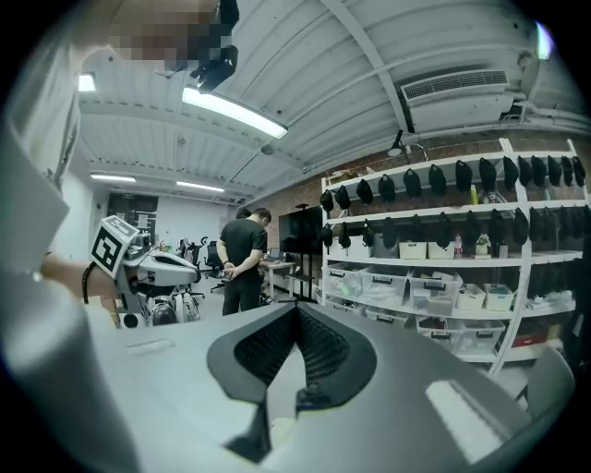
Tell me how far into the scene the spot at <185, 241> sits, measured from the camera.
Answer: 9.2 feet
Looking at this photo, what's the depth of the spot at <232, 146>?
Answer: 7.1 feet
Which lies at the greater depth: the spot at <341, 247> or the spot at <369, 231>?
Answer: The spot at <341, 247>
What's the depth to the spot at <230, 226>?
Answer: 4.2 feet
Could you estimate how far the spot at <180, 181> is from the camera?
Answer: 8.6 feet
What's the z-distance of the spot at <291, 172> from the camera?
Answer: 10.1 feet
